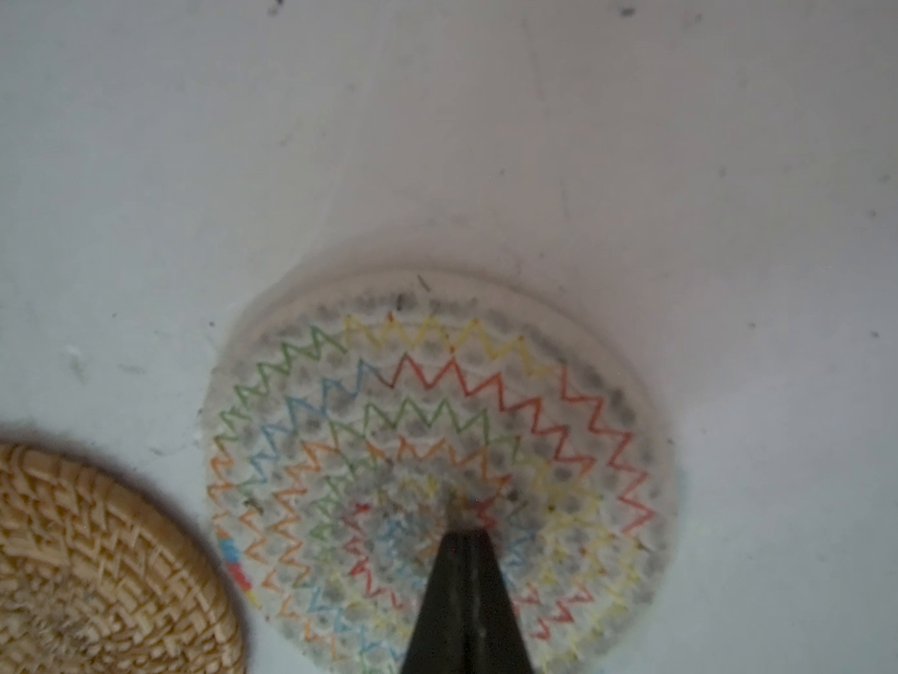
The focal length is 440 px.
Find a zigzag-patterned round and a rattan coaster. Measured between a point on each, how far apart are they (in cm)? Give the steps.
Zigzag-patterned round: at (413, 393), depth ≈ 8.6 cm
Rattan coaster: at (19, 567), depth ≈ 11.2 cm
Offset across the image ≈ 11.4 cm
Depth offset = 11.2 − 8.6 = 2.6 cm
Distance = √(offset across the image² + depth offset²) = √(11.4² + 2.6²) = 11.7 cm
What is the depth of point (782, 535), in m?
0.096
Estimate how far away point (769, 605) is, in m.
0.102
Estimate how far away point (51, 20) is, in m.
0.076
